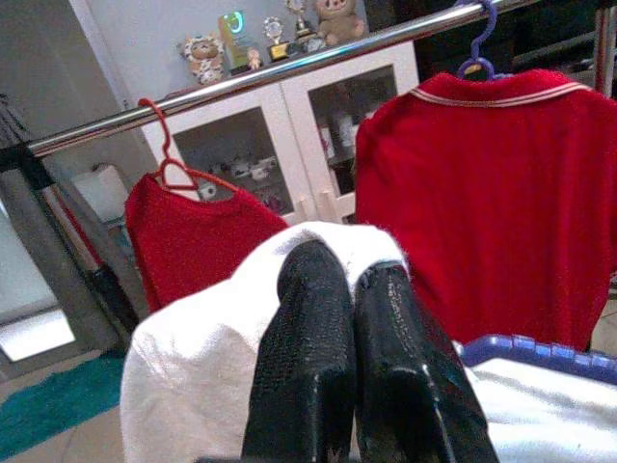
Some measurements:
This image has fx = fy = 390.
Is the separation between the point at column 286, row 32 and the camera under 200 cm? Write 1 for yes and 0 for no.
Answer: 1
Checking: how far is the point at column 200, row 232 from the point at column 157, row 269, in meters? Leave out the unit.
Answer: 0.13
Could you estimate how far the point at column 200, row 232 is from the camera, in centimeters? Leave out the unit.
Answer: 48
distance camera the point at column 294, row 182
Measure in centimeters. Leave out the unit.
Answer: 102
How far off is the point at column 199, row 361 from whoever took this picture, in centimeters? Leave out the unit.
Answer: 12
